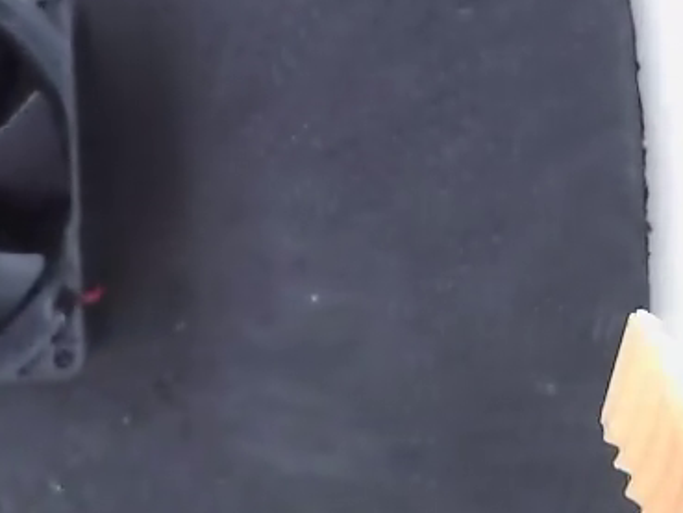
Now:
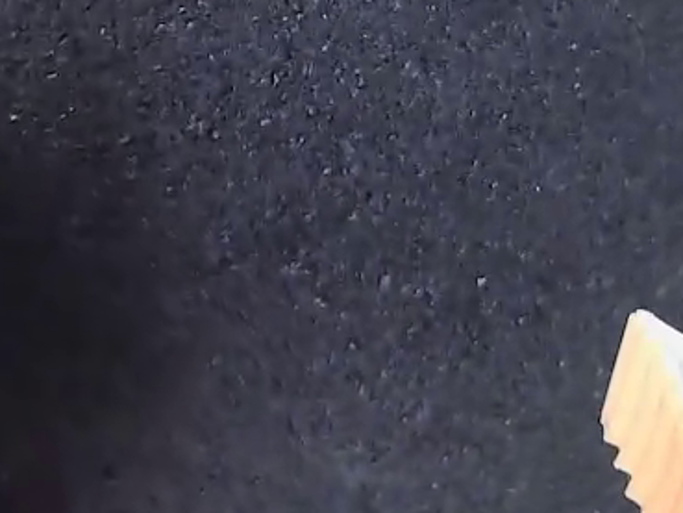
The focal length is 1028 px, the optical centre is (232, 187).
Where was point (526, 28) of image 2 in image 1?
out of view
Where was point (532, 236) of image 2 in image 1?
[380, 107]
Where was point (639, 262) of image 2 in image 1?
[445, 124]
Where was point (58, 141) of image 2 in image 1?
[130, 56]
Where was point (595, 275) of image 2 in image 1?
[419, 130]
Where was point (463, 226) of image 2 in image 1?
[341, 101]
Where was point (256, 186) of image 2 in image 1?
[232, 79]
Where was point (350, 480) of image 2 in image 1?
[289, 247]
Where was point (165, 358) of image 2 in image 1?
[185, 172]
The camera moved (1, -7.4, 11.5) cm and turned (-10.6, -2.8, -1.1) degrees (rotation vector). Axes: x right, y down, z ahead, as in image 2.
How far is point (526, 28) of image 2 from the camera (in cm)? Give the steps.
Same point in image 1: out of view, so can't triangulate
Depth by eye ≈ 13.1 cm
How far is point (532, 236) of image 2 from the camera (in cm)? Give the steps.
Same point in image 1: (380, 107)
Lens distortion: too large to triangulate
Depth by eye ≈ 13.6 cm
